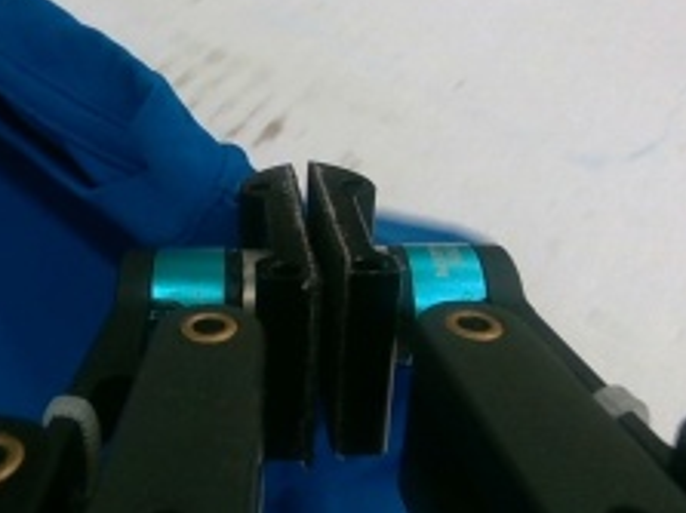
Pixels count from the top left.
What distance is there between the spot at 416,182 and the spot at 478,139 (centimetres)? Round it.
4
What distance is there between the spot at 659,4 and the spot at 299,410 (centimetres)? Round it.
33
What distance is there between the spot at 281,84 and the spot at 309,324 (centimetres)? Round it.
20
